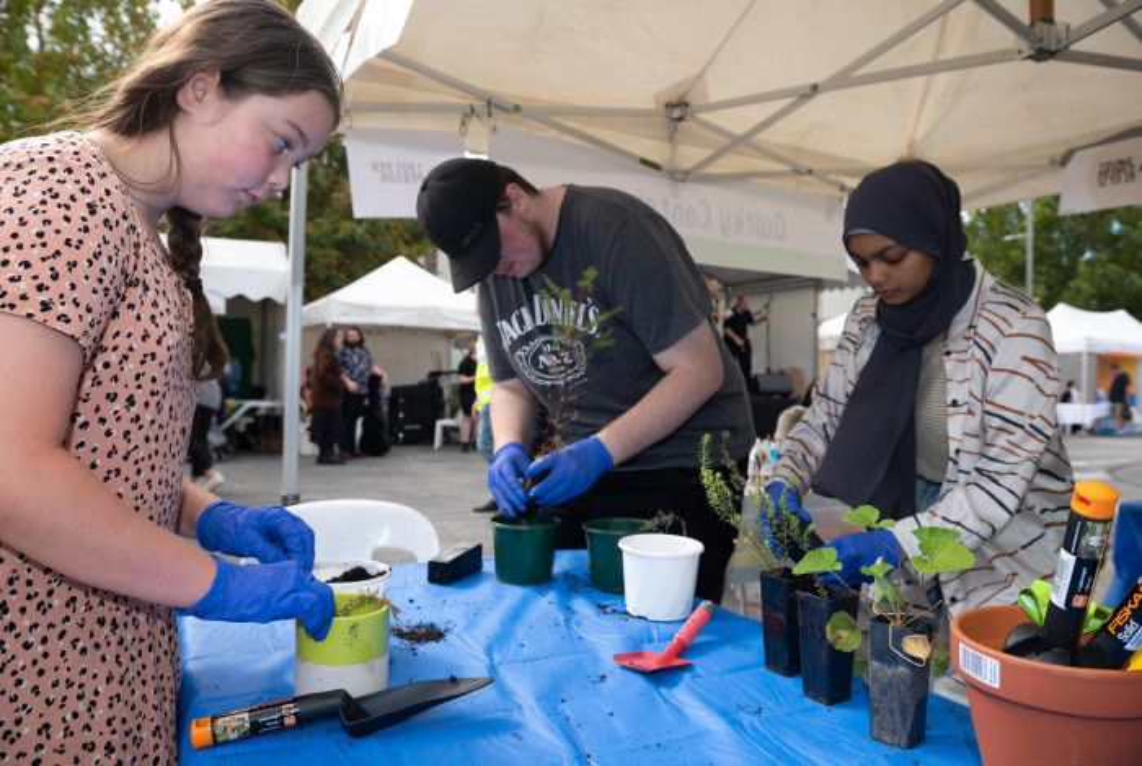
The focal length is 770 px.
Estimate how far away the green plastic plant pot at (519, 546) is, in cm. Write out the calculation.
Endpoints: (524, 517), (524, 586)
Physical span: about 13.8 cm
Span in pixels = 586 - 517 = 69 px
Depth = focal length * physical span / span in pixels = 770 * 13.8 / 69 = 154.0 cm
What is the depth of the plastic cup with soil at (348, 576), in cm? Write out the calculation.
Endpoints: (314, 574), (389, 579)
Physical span: about 12.0 cm
Span in pixels = sqrt((389 - 314)^2 + (579 - 574)^2) = 75 px
Depth = focal length * physical span / span in pixels = 770 * 12.0 / 75 = 123.2 cm
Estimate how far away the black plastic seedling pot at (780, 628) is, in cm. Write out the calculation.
Endpoints: (778, 568), (782, 676)
Physical span: about 15.4 cm
Span in pixels = sqrt((782 - 778)^2 + (676 - 568)^2) = 108 px
Depth = focal length * physical span / span in pixels = 770 * 15.4 / 108 = 109.8 cm
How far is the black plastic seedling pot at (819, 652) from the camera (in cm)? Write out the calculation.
Endpoints: (828, 589), (827, 706)
Physical span: about 15.4 cm
Span in pixels = sqrt((828 - 827)^2 + (706 - 589)^2) = 117 px
Depth = focal length * physical span / span in pixels = 770 * 15.4 / 117 = 101.4 cm
